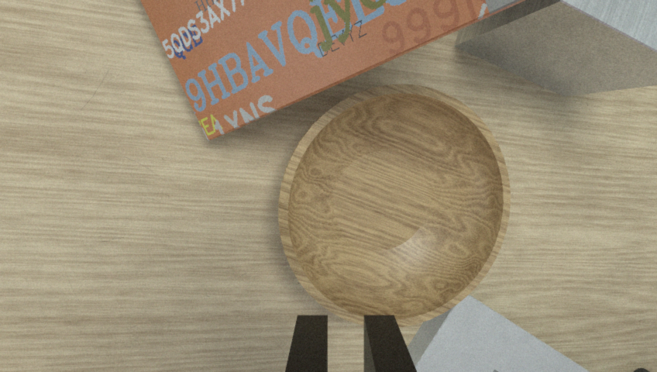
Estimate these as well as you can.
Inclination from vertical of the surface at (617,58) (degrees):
0°
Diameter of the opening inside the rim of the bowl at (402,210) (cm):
11 cm
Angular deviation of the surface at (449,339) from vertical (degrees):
90°
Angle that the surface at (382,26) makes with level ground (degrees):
47°
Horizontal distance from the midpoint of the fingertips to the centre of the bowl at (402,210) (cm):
5 cm
